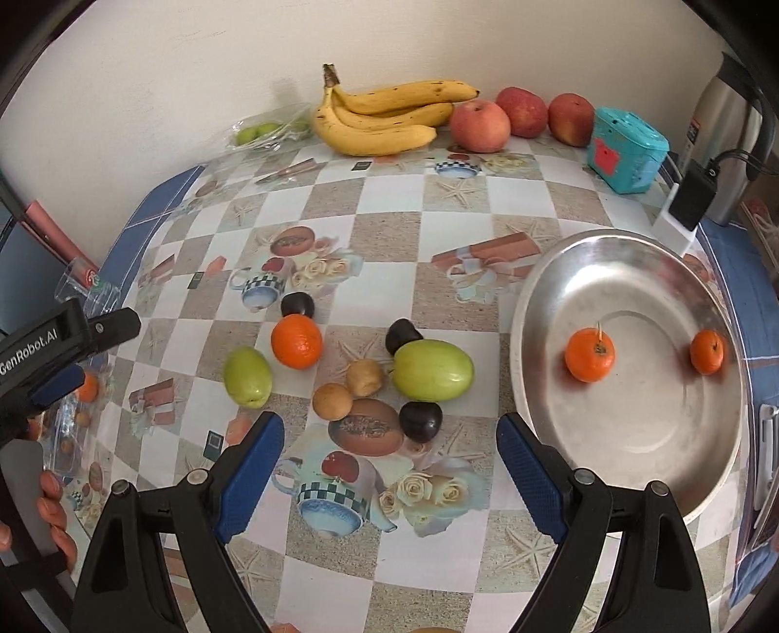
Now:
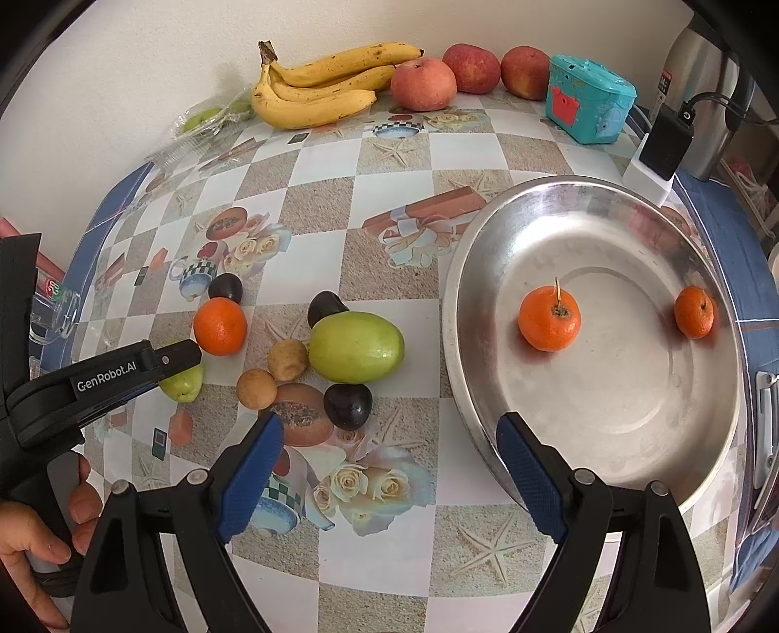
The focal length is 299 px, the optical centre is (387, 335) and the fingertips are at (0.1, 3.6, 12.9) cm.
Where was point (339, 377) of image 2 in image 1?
[418, 395]
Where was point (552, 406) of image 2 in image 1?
[586, 428]
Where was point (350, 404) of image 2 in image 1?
[425, 419]
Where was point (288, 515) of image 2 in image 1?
[352, 518]
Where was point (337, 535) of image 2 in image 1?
[398, 537]
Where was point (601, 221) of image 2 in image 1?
[635, 271]
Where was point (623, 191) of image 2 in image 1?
[655, 244]
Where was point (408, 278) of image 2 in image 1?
[473, 312]
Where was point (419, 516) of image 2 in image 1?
[474, 519]
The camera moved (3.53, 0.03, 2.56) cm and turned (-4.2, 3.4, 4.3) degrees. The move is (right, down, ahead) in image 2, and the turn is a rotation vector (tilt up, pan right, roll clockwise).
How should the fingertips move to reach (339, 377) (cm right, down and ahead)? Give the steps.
Same point in image 1: (418, 395)
Lens distortion: small
Without the rotation = (418, 395) rotated by (4.2, -3.4, -4.3) degrees = (403, 370)
Parallax in x = 403 − 339 = 64 px
Pixels from centre = 403 − 387 = 16 px
Depth = (focal length × move right − pixels from centre × move ahead) / parallax = (299 × 3.53 − 16 × 2.56) / 64 = (1055.47 − 40.96) / 64 = 1014.51 / 64 = 15.9 cm
Right of the camera = (x − centre x) × depth / focal length = (339 − 387) × 15.9 / 299 = -2.6 cm
Down from the camera = (y − centre y) × depth / focal length = (377 − 335) × 15.9 / 299 = 2.2 cm
From the fingertips = (right, down, depth) − fingertips = (-2.6, 2.2, 15.9) − (0.1, 3.6, 12.9) = (-2.7, -1.4, 3.0) cm
Would the fingertips close on that exact spot? no
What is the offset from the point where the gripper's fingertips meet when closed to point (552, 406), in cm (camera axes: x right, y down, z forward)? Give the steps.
Same point in image 1: (586, 428)
Lens distortion: too large to triangulate
Depth ≈ 15.0 cm
Right of the camera ≈ 9.5 cm
Down from the camera ≈ 4.1 cm
From the fingertips = (right, down, depth) − fingertips = (9.5, 4.1, 15.0) − (0.1, 3.6, 12.9) = (9.4, 0.5, 2.1) cm
Would the fingertips close on that exact spot? no
